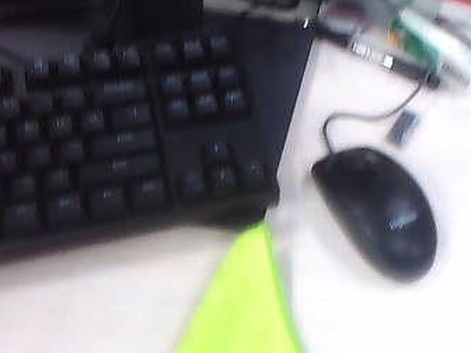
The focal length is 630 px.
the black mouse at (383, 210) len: 10.1 centimeters
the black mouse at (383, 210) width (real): 5.8 centimeters
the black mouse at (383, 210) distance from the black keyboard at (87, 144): 19.4 centimeters
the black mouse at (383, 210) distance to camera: 41.4 centimeters
